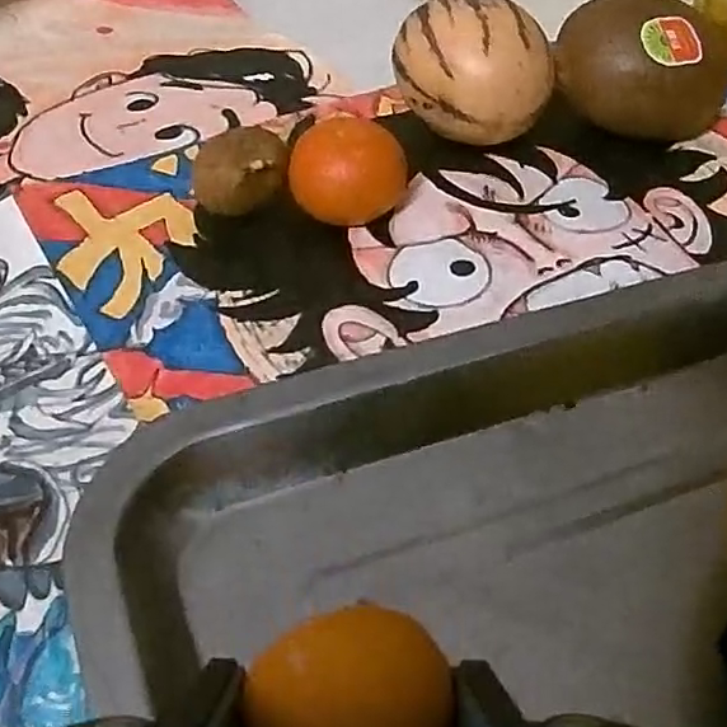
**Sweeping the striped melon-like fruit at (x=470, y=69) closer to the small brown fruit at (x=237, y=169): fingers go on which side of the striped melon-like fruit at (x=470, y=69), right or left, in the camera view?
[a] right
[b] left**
a

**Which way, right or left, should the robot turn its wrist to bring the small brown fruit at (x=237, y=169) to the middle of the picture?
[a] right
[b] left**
b

